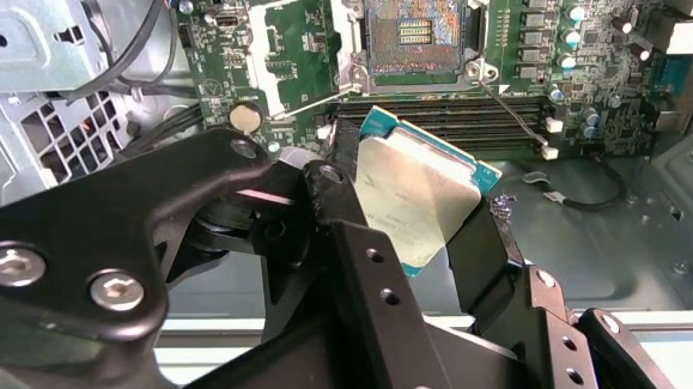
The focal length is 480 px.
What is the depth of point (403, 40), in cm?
28.3
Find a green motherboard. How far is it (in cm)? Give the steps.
Position in the image: (315, 24)
Endpoints: (182, 41), (645, 41)
Apparent size = 645 - 182 = 463 px
Real size ≈ 27.9 cm
Depth = focal length * real size / apparent size = 480 * 27.9 / 463 = 28.9 cm
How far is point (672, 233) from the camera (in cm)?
25.1
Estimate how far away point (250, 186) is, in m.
0.104
